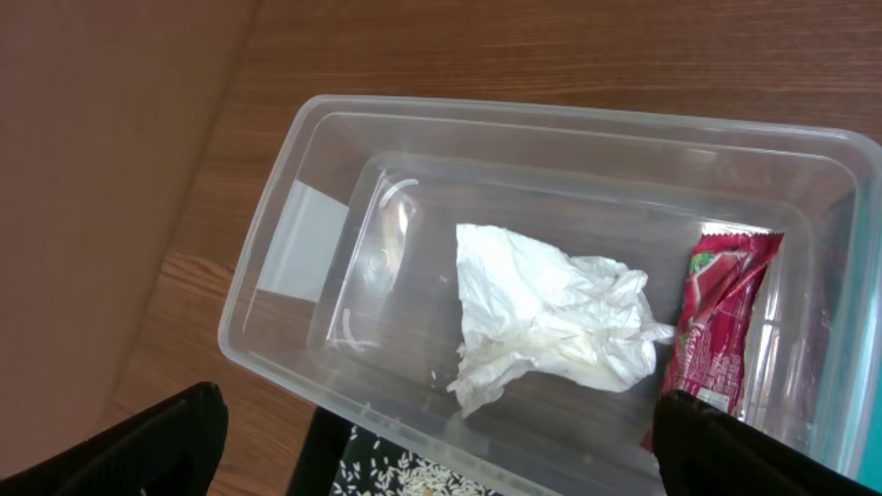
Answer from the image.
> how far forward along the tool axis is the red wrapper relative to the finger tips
The red wrapper: 135 millimeters.
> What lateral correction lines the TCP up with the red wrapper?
Maybe 155 millimeters to the right.
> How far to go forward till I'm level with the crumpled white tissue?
155 millimeters along the approach axis.
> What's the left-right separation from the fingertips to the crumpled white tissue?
Around 62 millimeters to the right.
